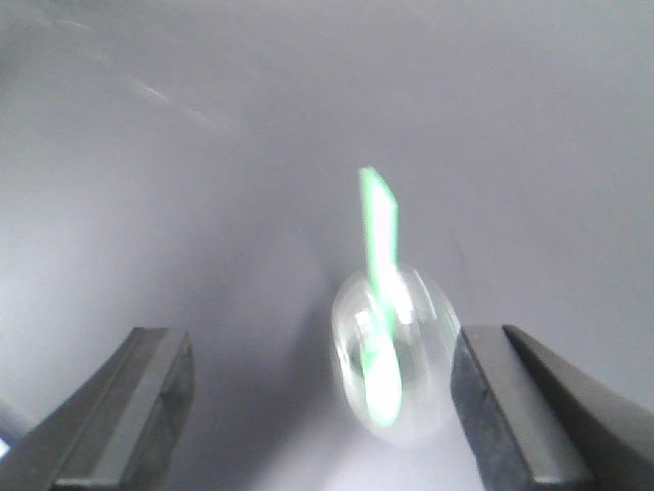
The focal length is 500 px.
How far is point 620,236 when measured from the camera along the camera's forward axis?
287mm

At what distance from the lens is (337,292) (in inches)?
11.01

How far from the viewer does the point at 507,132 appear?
0.302 m

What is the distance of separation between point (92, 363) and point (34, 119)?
137 millimetres

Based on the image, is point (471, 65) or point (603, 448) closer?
point (603, 448)

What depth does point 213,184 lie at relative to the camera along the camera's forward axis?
0.277 metres

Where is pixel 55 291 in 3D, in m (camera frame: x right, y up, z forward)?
(-0.139, -0.032, 0.261)

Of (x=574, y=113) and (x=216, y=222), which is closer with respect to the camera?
(x=216, y=222)

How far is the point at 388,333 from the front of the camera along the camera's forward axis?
0.896ft

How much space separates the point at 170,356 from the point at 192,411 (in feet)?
0.587

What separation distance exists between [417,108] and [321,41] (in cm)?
7.2

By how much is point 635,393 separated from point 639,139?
0.495ft

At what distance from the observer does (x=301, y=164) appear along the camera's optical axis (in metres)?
0.285

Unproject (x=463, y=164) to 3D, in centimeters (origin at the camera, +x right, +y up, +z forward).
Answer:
(8.0, 3.8, 29.5)

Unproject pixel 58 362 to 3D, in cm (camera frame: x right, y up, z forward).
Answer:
(-13.6, -6.8, 25.8)

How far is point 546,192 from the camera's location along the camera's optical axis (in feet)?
0.946

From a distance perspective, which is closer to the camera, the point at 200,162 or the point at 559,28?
the point at 200,162

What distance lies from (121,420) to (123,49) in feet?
0.893

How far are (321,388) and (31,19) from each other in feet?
0.893

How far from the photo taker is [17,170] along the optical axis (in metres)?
0.270

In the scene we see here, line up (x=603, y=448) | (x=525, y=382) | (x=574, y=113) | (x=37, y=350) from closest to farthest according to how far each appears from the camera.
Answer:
(x=603, y=448), (x=525, y=382), (x=37, y=350), (x=574, y=113)

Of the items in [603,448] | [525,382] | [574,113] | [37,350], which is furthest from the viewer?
[574,113]

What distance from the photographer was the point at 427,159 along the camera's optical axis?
293mm
